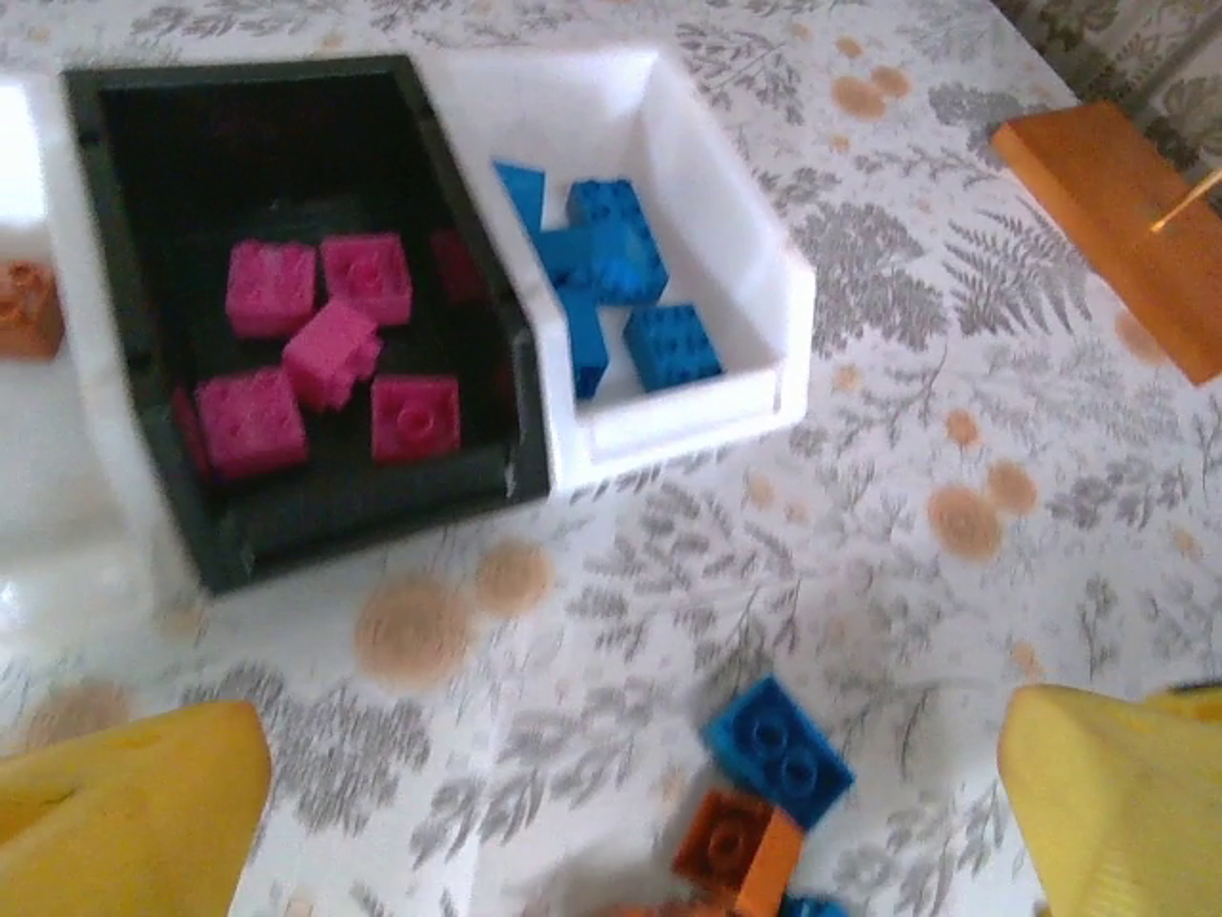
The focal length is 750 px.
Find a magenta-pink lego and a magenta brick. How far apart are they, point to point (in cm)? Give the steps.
Magenta-pink lego: pixel (252, 425), depth ≈ 26.8 cm
Magenta brick: pixel (413, 425), depth ≈ 28.5 cm
Offset in the image plane ≈ 5.4 cm
Depth offset = 28.5 - 26.8 = 1.7 cm
Distance = √(offset in the image plane² + depth offset²) = √(5.4² + 1.7²) = 5.7 cm
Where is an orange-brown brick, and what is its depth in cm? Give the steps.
Position in the image: (739, 851)
Opposite edges: (689, 828), (789, 875)
Span in the image = √((789 - 689)² + (875 - 828)²) = 110 px
Actual span ≈ 3.6 cm
Depth = focal length × actual span / span in the image = 750 × 3.6 / 110 = 24.5 cm
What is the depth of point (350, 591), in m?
0.274
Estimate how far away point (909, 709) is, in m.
0.309
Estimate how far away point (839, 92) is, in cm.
49.6
